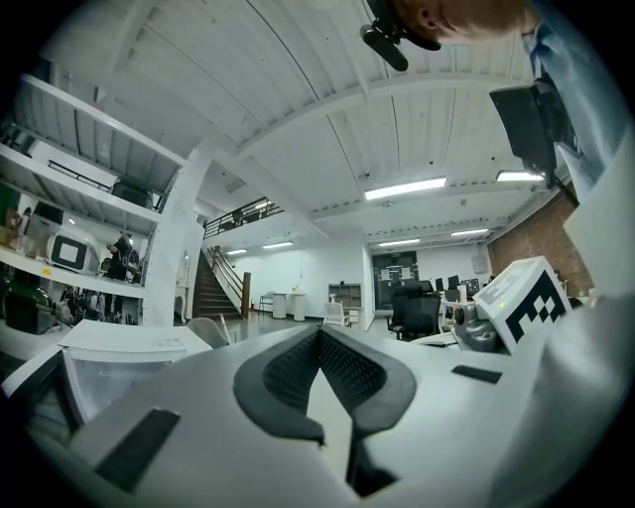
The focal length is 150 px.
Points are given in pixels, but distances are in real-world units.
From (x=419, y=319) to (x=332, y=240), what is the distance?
3046 mm

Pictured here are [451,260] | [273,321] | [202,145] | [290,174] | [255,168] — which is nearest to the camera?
[202,145]

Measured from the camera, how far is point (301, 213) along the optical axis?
3.001 metres

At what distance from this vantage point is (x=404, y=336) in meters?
1.743

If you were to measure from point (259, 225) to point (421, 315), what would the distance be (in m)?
4.125

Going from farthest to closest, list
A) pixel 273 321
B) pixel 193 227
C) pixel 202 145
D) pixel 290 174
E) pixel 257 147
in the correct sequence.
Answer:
pixel 273 321
pixel 193 227
pixel 290 174
pixel 257 147
pixel 202 145

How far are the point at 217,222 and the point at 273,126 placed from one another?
5.441m

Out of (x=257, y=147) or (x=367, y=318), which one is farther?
(x=367, y=318)

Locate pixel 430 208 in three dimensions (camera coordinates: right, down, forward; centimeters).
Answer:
(260.7, -103.9, 289.7)

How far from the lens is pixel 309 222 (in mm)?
3335

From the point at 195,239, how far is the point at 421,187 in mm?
4250

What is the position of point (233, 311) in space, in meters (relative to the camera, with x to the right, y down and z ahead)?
(-2.130, 1.471, 3.440)

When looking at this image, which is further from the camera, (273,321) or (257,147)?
(273,321)

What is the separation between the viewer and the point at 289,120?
1.229 metres

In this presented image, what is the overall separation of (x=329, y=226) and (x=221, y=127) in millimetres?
3209

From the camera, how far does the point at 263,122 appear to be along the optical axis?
1.341 metres

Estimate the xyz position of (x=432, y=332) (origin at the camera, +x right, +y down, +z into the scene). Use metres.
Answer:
(1.453, 0.996, 1.487)

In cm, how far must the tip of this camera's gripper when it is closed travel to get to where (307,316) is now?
421.2

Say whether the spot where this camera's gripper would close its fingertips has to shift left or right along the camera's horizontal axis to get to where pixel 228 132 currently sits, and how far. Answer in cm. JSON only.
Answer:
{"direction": "left", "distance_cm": 109.3}

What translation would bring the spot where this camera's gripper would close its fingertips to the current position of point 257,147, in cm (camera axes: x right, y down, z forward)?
(-70.4, -131.2, 137.4)

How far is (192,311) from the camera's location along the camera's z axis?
2490 millimetres

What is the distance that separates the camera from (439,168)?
1.760 meters

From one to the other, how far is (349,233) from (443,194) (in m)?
2.468

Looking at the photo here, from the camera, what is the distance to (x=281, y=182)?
2.366 m

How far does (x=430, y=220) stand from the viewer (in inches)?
134.48

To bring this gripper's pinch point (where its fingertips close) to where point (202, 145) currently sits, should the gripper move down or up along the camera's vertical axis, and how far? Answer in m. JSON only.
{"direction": "up", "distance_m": 1.220}
